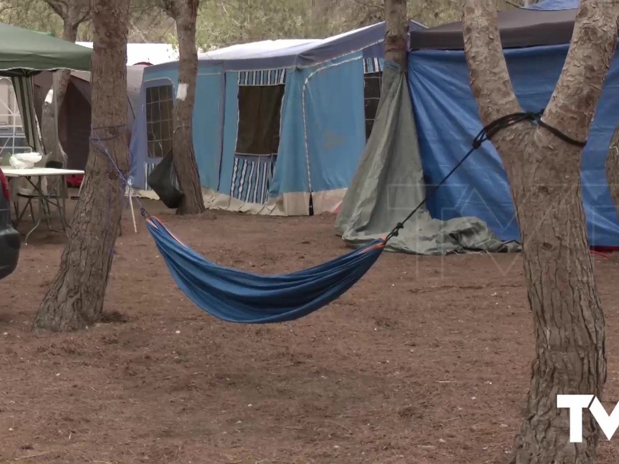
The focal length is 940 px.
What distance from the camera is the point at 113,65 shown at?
5902mm

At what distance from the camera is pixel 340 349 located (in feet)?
18.1

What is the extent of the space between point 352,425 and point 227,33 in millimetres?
29036

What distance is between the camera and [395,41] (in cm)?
986

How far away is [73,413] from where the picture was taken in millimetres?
4297

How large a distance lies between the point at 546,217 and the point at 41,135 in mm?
12808

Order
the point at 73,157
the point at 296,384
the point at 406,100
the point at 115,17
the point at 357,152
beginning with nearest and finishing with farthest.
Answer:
the point at 296,384 → the point at 115,17 → the point at 406,100 → the point at 357,152 → the point at 73,157

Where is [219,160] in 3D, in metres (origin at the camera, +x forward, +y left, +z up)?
(14.28, 1.37, 1.09)

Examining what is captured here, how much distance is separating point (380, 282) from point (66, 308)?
9.54 ft

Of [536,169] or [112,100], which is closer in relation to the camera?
[536,169]

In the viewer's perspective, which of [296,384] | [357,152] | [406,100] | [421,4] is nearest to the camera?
[296,384]

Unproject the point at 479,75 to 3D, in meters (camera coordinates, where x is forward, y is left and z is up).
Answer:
(3.59, -0.64, 0.59)

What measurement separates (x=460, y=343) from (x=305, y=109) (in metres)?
7.25

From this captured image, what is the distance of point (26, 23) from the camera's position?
22611 millimetres

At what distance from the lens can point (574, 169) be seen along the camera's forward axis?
3386 millimetres

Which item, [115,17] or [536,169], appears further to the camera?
[115,17]

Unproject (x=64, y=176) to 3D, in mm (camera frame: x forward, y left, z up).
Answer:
(11630, 3049, 692)

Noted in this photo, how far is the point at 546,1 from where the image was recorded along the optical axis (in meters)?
10.2

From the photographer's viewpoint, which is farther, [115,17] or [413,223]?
[413,223]

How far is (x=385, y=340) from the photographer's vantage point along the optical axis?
578 cm

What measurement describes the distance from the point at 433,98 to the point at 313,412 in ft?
20.1

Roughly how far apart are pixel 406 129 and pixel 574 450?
22.3 feet

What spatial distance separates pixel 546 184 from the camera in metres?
3.37
